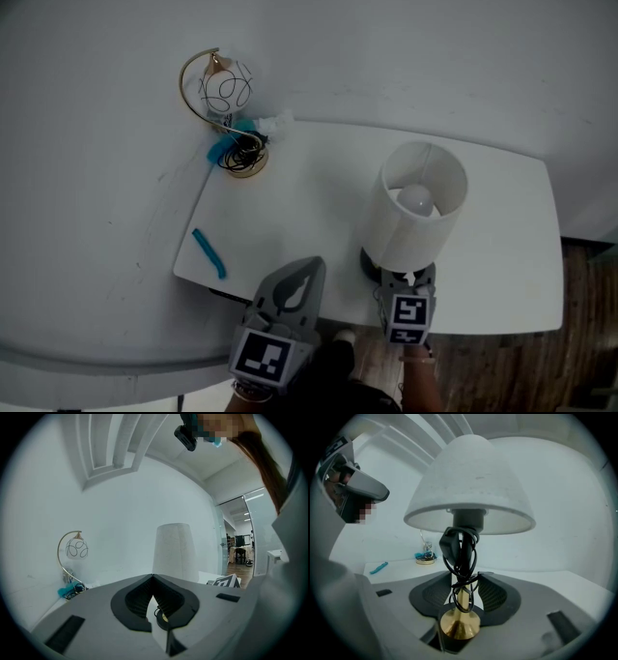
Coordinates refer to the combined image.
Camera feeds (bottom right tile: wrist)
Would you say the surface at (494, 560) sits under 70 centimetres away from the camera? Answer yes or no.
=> Yes
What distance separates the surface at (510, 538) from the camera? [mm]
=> I'd estimate 451 millimetres.
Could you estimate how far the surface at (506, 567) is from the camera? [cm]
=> The depth is 45.2 centimetres.
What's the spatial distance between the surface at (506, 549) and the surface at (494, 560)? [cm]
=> It comes to 11.8 centimetres.
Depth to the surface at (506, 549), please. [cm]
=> It's 45.6 centimetres away.
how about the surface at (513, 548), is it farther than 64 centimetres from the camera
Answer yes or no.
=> No
